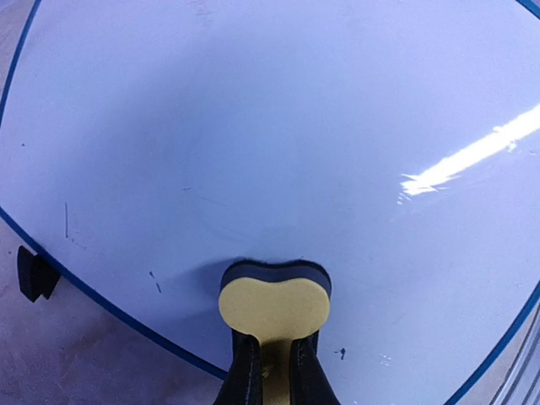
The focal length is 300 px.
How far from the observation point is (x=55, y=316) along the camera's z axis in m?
0.137

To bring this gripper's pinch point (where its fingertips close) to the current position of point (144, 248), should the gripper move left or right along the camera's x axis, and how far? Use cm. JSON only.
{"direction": "left", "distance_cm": 5.5}

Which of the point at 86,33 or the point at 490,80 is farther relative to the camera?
the point at 86,33

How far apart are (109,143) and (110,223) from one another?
35 millimetres

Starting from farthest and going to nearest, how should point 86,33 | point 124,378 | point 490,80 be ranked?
point 124,378, point 86,33, point 490,80

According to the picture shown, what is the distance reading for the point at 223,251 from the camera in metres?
0.112

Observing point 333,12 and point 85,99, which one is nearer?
point 333,12

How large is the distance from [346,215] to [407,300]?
0.044m

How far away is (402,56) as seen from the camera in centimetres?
9.0

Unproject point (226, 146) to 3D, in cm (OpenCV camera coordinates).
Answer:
(-1.6, -2.0, 10.6)

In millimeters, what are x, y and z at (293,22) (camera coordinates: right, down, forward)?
(8, -64, 93)

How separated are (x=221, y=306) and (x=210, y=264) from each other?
29 millimetres

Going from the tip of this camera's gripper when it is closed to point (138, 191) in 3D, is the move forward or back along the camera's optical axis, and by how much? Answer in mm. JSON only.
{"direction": "forward", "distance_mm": 21}

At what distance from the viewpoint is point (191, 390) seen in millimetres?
136

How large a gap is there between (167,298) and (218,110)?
0.081m

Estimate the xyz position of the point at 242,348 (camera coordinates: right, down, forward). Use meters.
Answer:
(-0.009, 0.044, 0.083)

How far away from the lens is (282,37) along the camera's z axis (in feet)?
0.310

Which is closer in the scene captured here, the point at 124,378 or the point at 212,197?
the point at 212,197

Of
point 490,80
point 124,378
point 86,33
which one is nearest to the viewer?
point 490,80

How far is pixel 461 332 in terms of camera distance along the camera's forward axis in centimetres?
10.2

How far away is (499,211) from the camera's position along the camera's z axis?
0.300ft

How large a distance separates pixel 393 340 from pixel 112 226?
130 millimetres

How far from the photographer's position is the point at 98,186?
0.118m

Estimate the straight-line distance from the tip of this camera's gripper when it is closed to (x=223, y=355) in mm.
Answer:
38

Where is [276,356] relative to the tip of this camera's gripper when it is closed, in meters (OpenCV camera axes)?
(0.000, -0.004, -0.011)

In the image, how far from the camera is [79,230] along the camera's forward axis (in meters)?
0.123

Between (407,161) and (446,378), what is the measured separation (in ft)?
0.340
